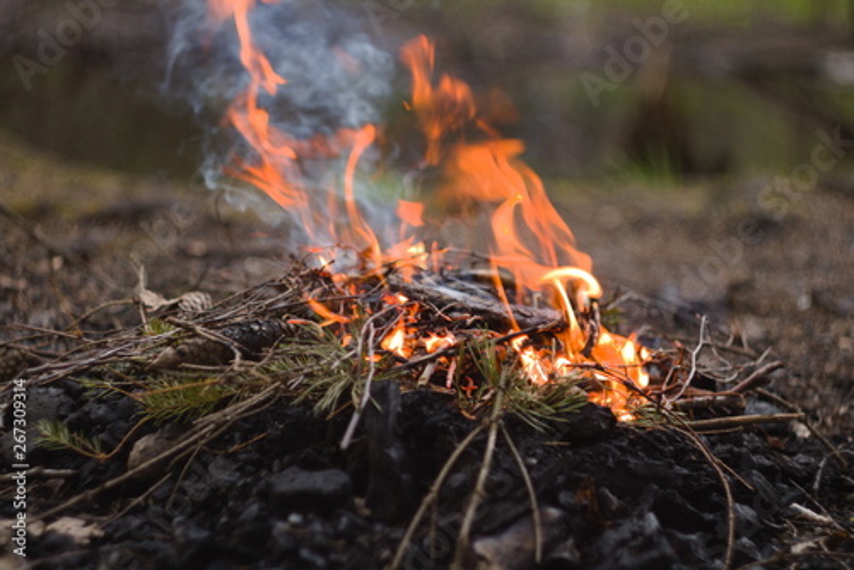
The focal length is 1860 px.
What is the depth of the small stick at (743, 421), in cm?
104.9
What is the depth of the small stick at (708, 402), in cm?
107.5
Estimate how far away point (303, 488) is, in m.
0.958
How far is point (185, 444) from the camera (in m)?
0.978
